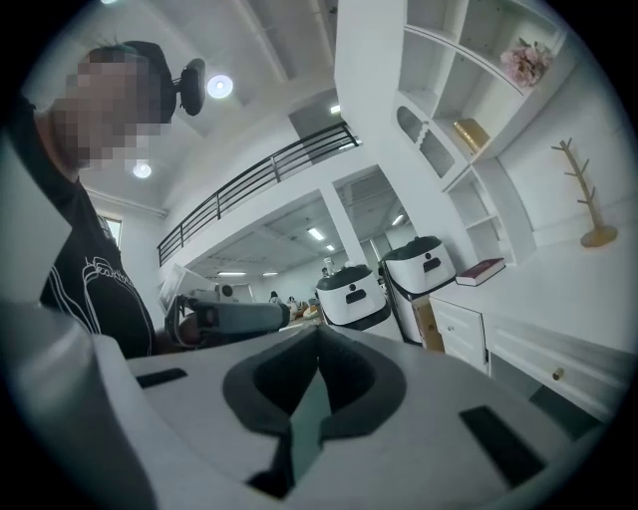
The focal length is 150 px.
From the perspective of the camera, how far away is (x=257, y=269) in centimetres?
554.6

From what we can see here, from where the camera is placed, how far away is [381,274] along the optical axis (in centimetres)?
154.6

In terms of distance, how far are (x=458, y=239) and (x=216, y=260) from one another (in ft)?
15.367

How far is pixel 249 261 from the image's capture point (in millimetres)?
4568

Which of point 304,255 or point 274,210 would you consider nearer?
point 274,210

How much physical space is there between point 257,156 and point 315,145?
52.61 inches

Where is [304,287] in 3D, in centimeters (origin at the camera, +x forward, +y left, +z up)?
(631.6, 61.1, -152.2)

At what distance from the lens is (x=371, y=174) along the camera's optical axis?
226.2 cm

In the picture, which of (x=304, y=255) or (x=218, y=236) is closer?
(x=218, y=236)

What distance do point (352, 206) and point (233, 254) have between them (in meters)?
3.304

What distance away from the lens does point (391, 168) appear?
1694 mm

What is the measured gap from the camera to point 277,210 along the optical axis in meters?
2.348

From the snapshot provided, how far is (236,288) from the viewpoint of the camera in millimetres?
6368

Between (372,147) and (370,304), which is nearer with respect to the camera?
(370,304)

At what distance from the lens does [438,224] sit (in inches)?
48.78

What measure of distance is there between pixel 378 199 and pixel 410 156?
2.429 m

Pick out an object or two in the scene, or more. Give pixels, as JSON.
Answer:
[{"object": "small knob", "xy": [558, 375]}]

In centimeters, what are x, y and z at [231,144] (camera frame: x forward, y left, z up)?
(304.6, 221.3, 272.2)
